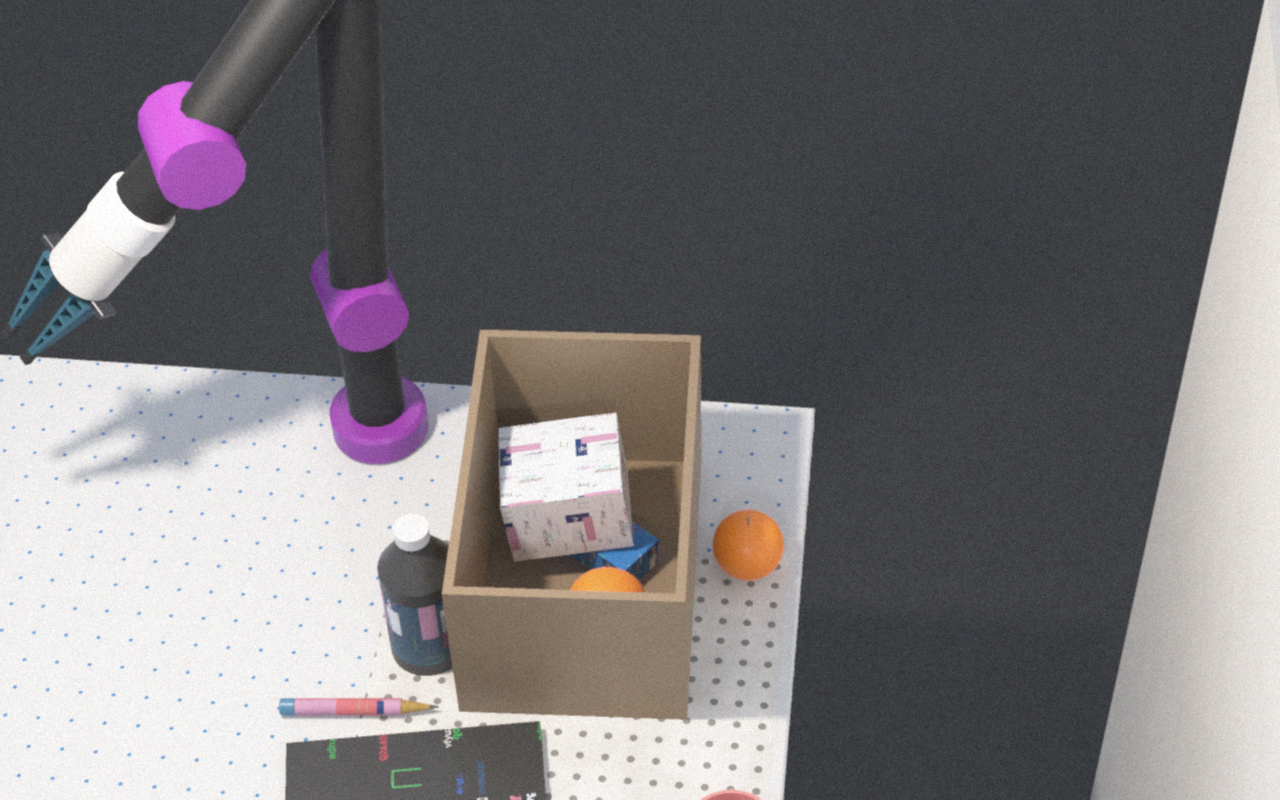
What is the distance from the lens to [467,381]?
3249mm

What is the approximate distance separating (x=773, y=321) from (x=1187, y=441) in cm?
121.2

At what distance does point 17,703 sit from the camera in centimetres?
207.4

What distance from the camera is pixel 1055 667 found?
290.4cm

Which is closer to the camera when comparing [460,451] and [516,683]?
[516,683]

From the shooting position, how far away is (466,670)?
2.009 metres

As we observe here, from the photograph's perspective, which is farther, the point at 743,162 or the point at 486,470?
the point at 743,162

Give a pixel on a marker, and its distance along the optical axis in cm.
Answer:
(350,706), 204.6 cm

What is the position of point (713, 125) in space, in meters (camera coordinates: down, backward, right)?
(-0.420, -3.591, 0.112)

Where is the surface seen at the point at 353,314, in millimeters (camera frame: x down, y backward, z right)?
(-76, -2100, -256)

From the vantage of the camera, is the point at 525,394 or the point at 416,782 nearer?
the point at 416,782

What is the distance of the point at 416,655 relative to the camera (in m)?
2.060

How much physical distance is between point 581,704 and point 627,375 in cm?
31.1

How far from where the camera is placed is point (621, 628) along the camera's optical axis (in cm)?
195.0

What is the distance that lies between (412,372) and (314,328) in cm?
16.9

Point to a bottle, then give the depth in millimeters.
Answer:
(415,597), 1997 millimeters

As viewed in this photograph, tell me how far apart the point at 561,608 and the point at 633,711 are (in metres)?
0.156

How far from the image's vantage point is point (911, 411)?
125.66 inches

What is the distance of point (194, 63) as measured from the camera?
3720 millimetres
